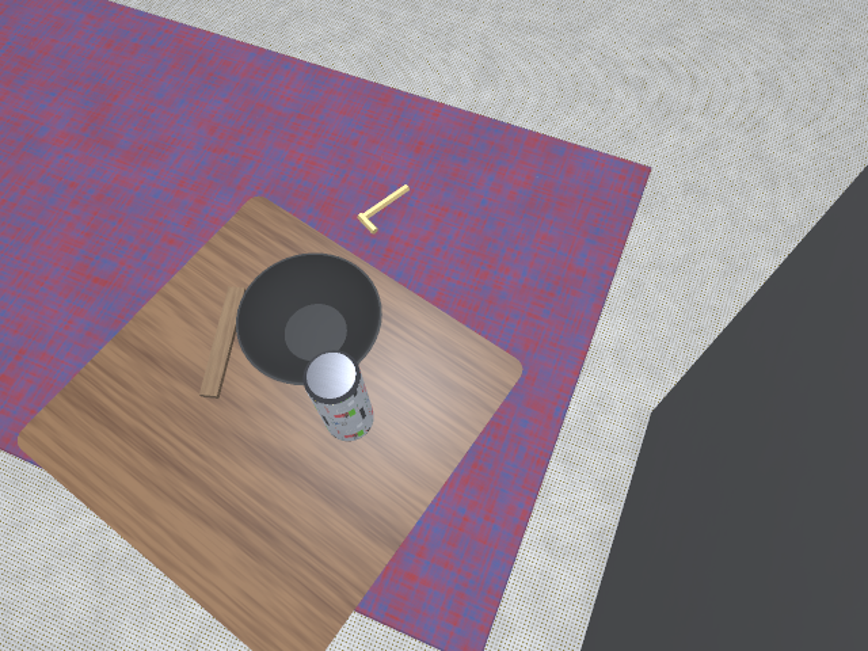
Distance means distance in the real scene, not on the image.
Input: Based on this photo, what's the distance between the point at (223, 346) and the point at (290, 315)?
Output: around 83 mm
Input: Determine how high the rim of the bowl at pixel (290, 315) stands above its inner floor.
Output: around 42 mm
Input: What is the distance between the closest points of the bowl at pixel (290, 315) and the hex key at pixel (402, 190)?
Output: around 76 mm
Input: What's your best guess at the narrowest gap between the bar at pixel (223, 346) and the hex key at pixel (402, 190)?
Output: around 161 mm
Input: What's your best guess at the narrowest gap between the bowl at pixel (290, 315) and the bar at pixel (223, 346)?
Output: around 31 mm
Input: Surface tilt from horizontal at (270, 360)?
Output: around 43 degrees
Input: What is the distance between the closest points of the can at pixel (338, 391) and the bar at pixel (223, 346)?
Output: around 122 mm
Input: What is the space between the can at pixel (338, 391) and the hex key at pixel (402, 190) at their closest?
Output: around 207 mm
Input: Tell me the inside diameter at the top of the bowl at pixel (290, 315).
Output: around 155 mm
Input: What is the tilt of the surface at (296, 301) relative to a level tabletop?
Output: around 33 degrees
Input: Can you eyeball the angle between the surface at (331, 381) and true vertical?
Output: around 90 degrees
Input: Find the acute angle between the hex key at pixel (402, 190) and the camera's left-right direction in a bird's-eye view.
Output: around 40 degrees
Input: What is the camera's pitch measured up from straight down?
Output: around 25 degrees
